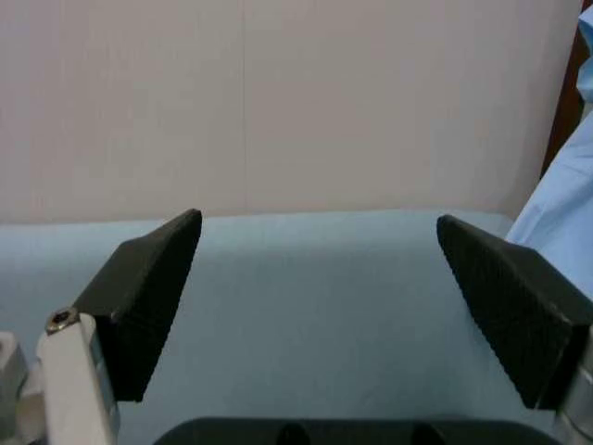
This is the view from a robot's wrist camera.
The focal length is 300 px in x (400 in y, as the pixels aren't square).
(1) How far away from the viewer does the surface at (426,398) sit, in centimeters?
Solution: Depth: 73.1 centimeters.
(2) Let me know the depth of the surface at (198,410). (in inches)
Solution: Somewhere near 24.5 inches.
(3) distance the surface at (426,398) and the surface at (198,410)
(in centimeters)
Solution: Just about 53.3 centimeters.
